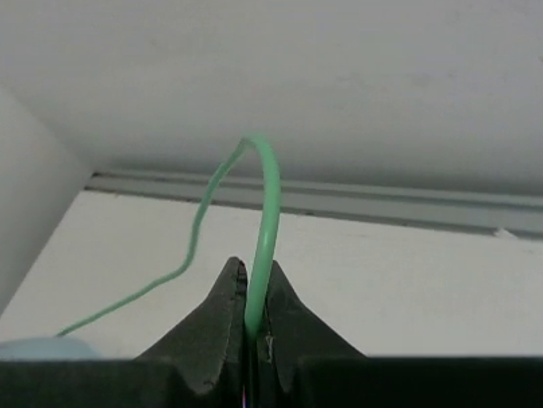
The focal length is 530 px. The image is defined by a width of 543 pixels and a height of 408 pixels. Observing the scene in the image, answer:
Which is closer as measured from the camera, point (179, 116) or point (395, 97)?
point (395, 97)

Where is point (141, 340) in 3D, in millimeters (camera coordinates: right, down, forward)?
(-149, 156, 599)

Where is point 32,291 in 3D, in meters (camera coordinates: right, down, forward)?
(-0.338, 0.124, 0.733)

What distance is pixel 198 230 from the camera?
64.8 cm

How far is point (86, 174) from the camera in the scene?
949mm

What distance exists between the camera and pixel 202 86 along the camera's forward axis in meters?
0.61

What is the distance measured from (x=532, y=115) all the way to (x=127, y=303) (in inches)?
19.15

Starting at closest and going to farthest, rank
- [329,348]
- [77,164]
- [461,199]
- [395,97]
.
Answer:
[329,348]
[395,97]
[461,199]
[77,164]

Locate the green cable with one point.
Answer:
(268, 185)

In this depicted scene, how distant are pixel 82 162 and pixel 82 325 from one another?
1.213 ft

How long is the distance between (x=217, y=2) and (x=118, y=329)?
1.274 ft

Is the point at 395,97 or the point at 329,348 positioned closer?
the point at 329,348

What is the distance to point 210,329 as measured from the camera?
0.09m

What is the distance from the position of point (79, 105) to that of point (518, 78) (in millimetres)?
591

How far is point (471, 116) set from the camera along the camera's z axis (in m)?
0.48

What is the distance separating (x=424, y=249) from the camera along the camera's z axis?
515 mm

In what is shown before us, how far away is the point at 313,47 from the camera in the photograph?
0.49 metres

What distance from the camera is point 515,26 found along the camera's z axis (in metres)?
0.39
